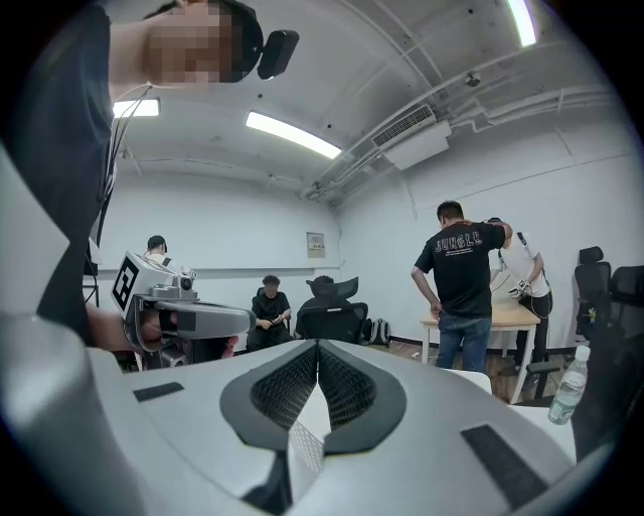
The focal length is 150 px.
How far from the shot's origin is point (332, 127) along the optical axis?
1.83 m

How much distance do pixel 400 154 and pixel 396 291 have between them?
218.4 centimetres

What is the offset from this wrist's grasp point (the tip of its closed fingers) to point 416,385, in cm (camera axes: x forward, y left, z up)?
(-5.7, -4.9, 0.1)

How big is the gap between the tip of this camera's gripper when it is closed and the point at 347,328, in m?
1.16

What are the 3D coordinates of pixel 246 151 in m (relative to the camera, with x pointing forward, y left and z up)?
(1.992, 1.164, 1.809)

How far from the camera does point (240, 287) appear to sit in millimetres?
2340

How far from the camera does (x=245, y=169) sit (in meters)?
2.09

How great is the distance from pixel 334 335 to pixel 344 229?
2.81 meters

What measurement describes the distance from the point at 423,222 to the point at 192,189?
376.3 centimetres

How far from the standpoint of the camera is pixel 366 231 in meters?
3.02

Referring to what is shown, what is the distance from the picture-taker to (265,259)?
2.59 metres

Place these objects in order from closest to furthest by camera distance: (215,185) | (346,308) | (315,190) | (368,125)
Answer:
(346,308)
(368,125)
(215,185)
(315,190)

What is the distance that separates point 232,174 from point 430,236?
342.4cm

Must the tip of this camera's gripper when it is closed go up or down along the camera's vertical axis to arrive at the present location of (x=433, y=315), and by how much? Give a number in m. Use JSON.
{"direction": "down", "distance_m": 0.326}

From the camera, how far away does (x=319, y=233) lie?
10.972ft

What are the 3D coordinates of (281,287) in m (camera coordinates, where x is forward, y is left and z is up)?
(2.740, 0.685, -0.424)

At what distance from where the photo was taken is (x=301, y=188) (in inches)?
118.93

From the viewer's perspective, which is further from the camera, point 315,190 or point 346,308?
point 315,190

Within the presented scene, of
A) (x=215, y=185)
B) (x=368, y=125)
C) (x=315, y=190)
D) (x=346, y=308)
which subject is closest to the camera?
(x=346, y=308)

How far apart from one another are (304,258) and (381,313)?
1858 millimetres

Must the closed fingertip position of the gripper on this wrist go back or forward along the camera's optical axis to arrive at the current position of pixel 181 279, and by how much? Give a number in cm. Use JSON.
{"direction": "forward", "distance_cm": 6.4}

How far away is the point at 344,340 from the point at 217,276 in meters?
2.09

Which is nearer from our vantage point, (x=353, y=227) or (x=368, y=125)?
(x=368, y=125)

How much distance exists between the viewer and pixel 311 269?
3156 mm

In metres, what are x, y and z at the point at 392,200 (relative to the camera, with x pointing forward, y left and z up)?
(2.501, -1.347, 1.171)

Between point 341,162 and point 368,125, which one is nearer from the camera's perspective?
point 368,125

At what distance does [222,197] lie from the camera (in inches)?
88.33
